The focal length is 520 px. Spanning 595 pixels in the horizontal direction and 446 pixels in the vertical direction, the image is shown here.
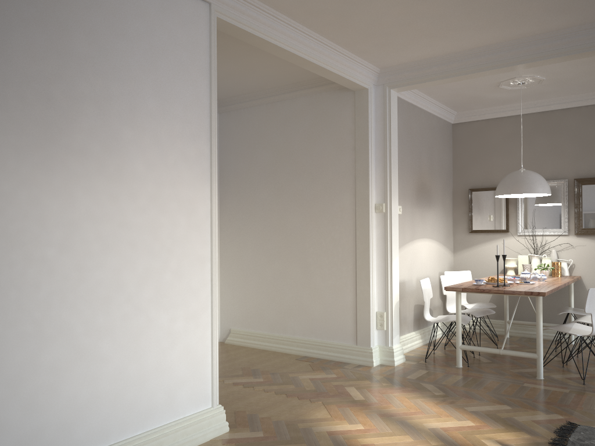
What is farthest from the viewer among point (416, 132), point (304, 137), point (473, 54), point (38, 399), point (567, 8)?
point (416, 132)

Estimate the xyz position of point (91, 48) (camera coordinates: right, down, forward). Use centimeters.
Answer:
(-102, -90, 254)

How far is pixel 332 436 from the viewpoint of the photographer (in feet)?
10.3

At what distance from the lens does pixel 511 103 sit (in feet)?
20.2

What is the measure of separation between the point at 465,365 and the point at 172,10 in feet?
12.7

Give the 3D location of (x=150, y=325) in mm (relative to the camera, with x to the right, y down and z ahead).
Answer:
(-801, 516, 2814)

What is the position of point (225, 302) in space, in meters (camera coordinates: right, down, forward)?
(-0.83, 0.83, 5.96)

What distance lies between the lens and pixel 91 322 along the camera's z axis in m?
2.53

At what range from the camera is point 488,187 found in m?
6.38

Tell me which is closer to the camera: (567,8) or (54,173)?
(54,173)

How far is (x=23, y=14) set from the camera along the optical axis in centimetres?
228

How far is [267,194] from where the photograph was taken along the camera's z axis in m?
5.60

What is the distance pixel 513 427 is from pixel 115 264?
2.61 meters

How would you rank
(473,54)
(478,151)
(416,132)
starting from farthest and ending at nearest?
(478,151) → (416,132) → (473,54)

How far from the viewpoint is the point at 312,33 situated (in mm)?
3953

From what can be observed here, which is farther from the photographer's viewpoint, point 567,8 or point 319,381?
point 319,381

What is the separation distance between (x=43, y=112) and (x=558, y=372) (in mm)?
4475

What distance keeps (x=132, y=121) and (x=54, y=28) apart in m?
0.56

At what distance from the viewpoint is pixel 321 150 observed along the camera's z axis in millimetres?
5194

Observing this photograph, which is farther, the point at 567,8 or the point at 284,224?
the point at 284,224

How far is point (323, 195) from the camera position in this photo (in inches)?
204

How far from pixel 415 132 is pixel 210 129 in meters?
3.17

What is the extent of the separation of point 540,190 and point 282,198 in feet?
8.46
